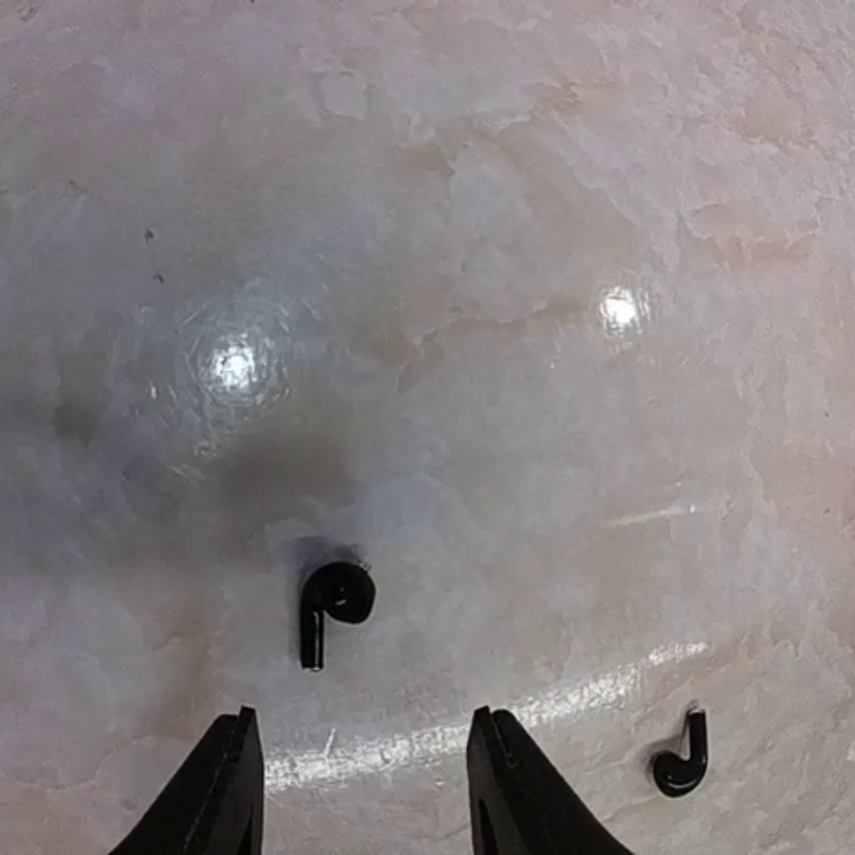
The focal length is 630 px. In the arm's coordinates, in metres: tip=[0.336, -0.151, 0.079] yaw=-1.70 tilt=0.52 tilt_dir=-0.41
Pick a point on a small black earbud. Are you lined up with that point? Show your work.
Small black earbud: at (341, 588)
Spot straight below the gripper: (323, 632)
Error right in the image ≈ 0.004 m
Error up in the image ≈ 0.014 m
Image right, in the arm's axes = (cos(yaw), sin(yaw)) = (cos(-1.70), sin(-1.70)) = (-0.129, -0.992)
Image up, in the arm's axes = (-sin(yaw), cos(yaw)) = (0.992, -0.129)
Move = error right × image right + error up × image up = 0.004 × (-0.129, -0.992) + 0.014 × (0.992, -0.129) = (0.013, -0.006) m
Target = tip + move = (0.336, -0.151) + (0.013, -0.006) = (0.349, -0.157) m
Length of the move = √(0.013² + (-0.006)²) = 0.014 m
Lined up (within 0.02 m)? 0.014 < 0.02, so yes
